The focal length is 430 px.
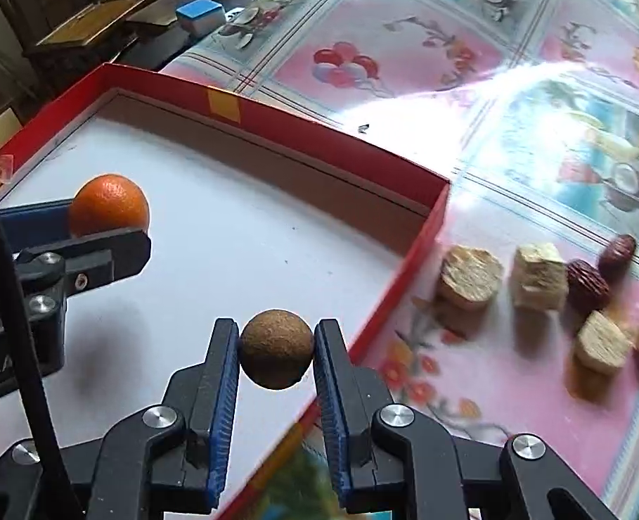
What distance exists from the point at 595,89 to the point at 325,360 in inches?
11.61

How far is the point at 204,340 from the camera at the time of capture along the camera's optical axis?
0.18 metres

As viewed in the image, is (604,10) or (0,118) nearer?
(604,10)

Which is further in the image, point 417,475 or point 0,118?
point 0,118

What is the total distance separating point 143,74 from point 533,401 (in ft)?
0.96

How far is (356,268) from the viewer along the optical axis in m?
0.19

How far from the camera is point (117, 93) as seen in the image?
0.948 ft

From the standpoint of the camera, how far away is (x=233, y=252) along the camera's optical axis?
8.05 inches

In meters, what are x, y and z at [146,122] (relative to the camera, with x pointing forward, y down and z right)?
(0.267, -0.093, -0.116)

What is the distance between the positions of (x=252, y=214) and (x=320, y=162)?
0.04m

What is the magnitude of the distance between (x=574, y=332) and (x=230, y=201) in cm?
18.1

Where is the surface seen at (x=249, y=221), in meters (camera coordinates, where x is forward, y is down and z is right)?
(0.214, -0.019, -0.035)

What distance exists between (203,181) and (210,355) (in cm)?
15.1

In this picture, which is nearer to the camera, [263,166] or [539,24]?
[263,166]

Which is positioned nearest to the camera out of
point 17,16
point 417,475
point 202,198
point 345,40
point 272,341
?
point 417,475

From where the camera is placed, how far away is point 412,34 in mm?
282

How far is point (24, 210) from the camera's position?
0.464 feet

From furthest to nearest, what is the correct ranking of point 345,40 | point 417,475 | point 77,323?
1. point 345,40
2. point 77,323
3. point 417,475

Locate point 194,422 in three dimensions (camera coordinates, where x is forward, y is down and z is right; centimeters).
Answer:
(7.8, 3.2, -2.3)

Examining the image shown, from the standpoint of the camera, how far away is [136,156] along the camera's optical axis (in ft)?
0.82

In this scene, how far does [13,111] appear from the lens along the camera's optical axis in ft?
4.26

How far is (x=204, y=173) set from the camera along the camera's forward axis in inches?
9.26

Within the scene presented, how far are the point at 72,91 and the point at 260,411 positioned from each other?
0.837ft
